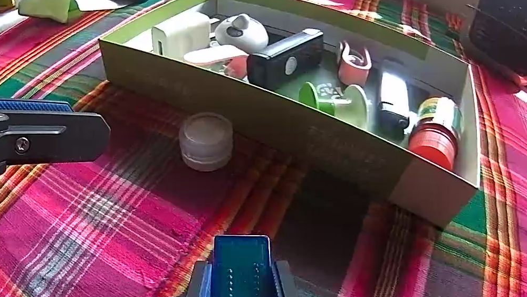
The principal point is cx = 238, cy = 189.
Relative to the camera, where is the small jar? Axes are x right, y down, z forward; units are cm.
[-1.5, -2.3, 15.4]

